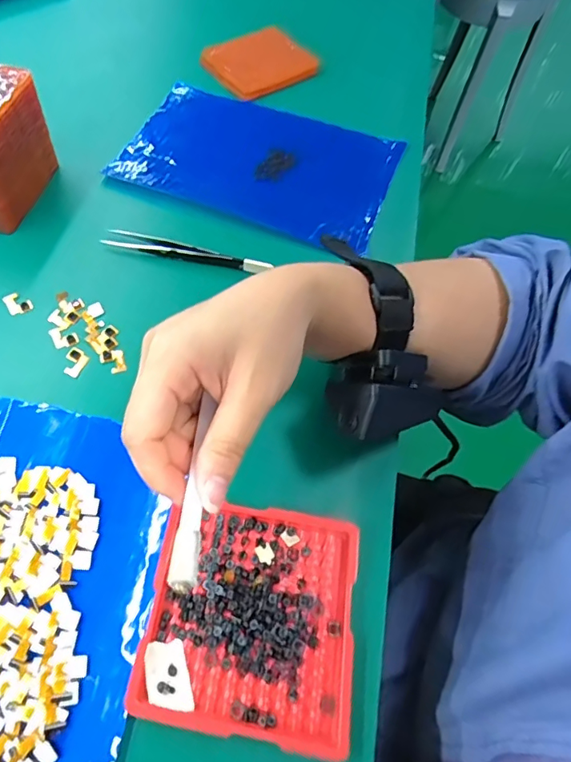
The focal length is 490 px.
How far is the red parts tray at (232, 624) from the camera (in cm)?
24.5
